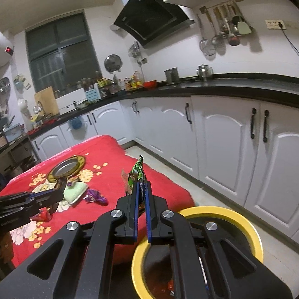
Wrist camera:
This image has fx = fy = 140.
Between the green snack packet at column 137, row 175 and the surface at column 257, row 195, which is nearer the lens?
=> The green snack packet at column 137, row 175, I think.
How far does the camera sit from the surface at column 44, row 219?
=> About 27.8 centimetres from the camera.
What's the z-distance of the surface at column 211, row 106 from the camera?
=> About 61.2 centimetres from the camera.
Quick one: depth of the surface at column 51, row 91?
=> It's about 164.1 centimetres away.
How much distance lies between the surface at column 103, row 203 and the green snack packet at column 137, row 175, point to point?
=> Close to 24.7 centimetres.
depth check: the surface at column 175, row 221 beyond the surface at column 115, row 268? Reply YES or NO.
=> NO
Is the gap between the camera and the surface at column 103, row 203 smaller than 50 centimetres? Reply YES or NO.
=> YES
